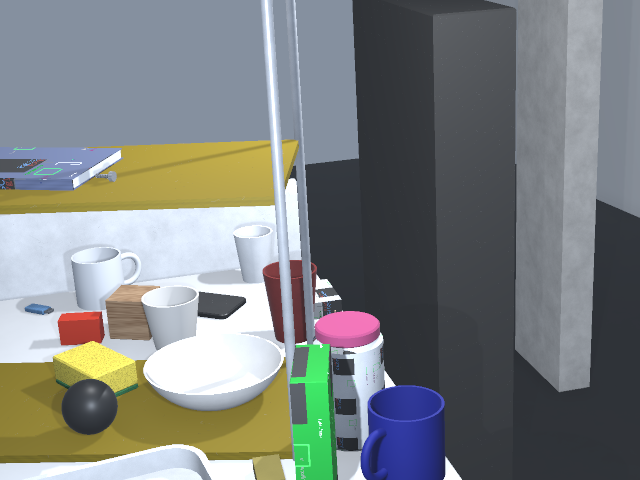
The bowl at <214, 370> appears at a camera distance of 1.40 metres.
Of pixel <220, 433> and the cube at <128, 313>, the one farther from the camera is the cube at <128, 313>.
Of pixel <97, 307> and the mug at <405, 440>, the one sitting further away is pixel <97, 307>.
